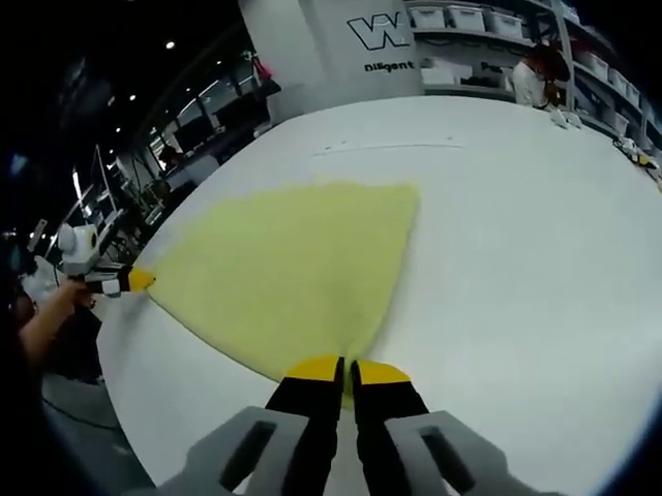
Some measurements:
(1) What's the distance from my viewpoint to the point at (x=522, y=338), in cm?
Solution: 9.8
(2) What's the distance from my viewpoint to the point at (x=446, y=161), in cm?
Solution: 25.5
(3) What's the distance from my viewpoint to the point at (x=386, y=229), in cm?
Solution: 18.6
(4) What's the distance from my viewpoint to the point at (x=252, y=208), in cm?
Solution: 28.7
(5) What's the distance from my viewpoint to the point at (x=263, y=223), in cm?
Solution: 24.9
